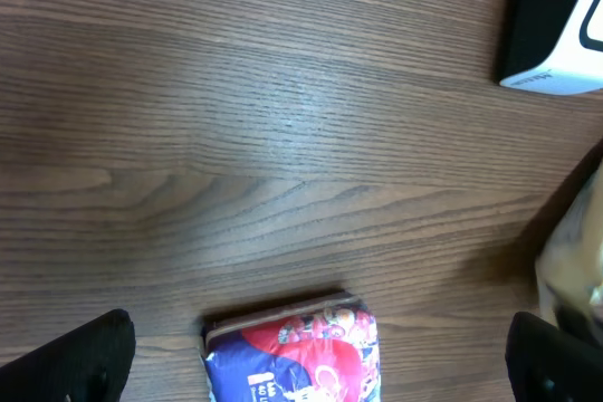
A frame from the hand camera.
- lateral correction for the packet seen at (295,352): left
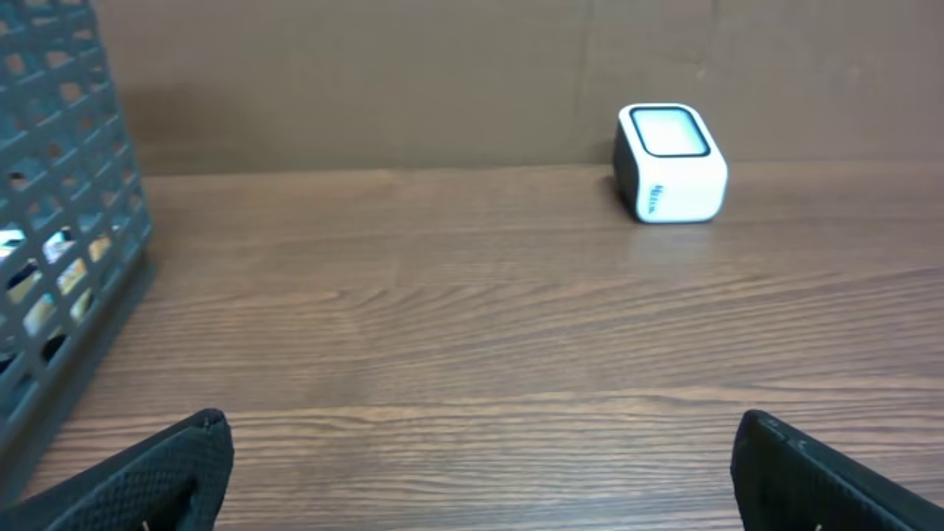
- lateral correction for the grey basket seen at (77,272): left
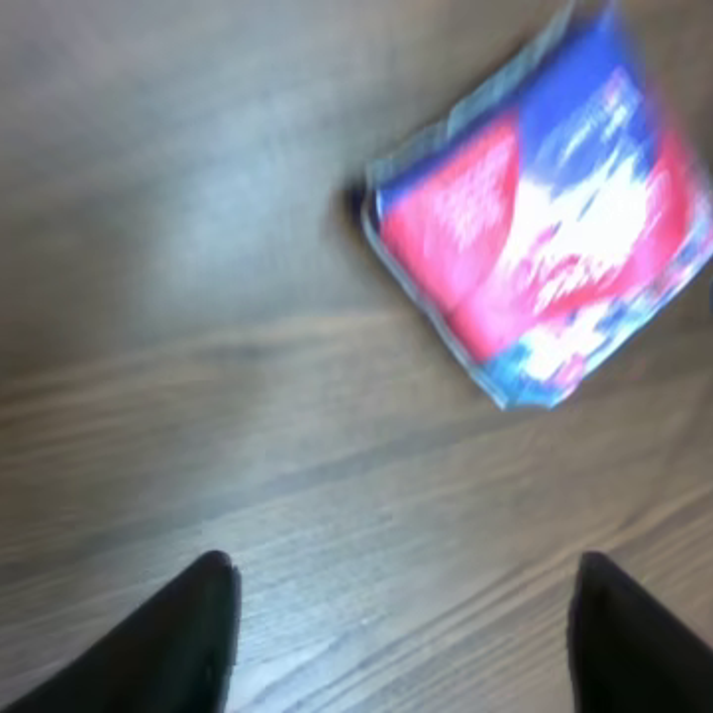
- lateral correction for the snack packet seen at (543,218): right
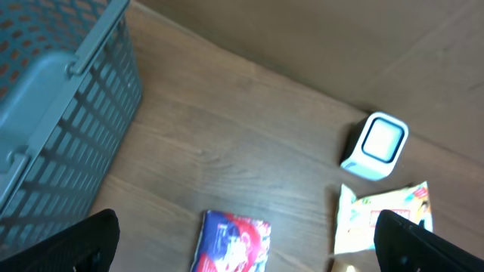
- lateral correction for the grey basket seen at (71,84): left
